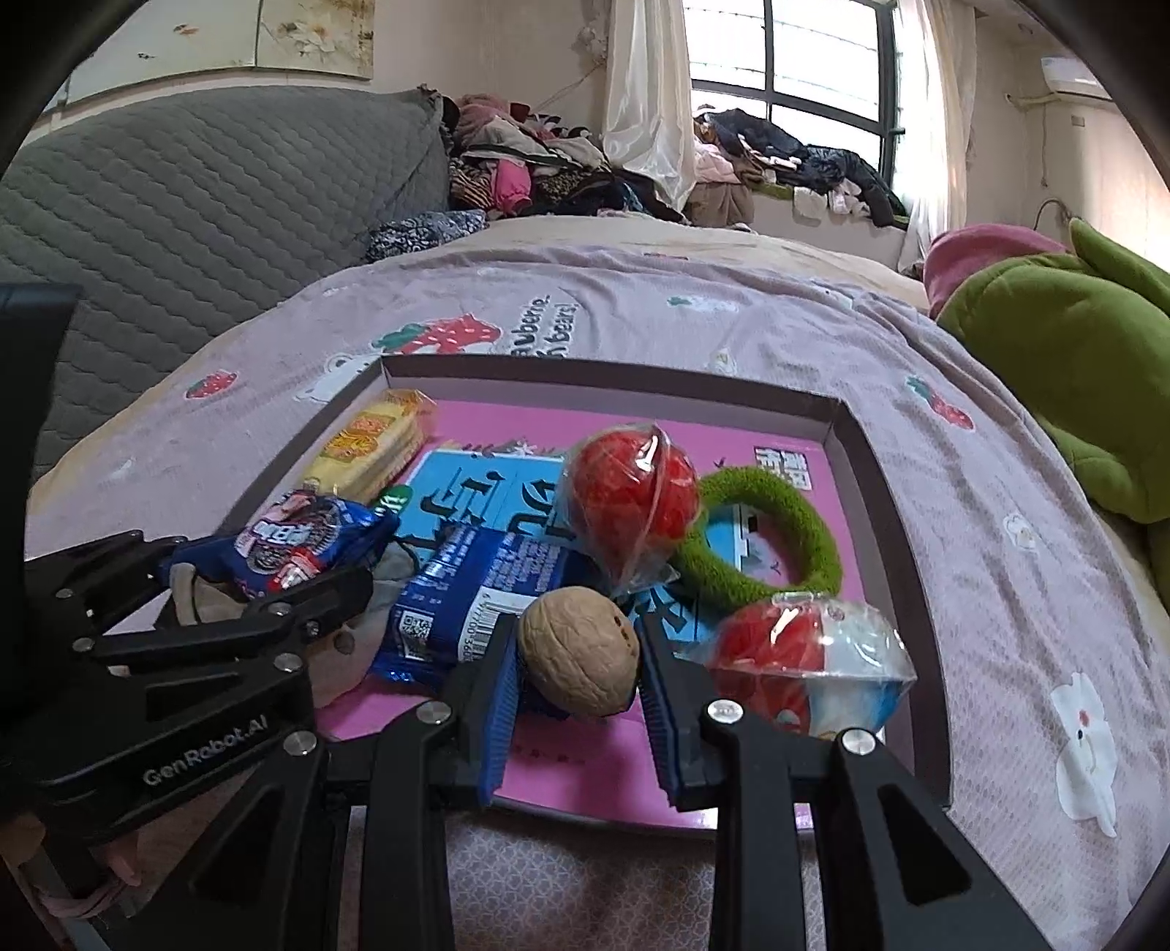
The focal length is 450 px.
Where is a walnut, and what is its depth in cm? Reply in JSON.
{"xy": [578, 645], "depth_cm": 10.0}
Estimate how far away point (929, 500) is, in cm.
21.0
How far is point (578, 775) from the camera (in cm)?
12.3
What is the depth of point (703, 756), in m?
0.067
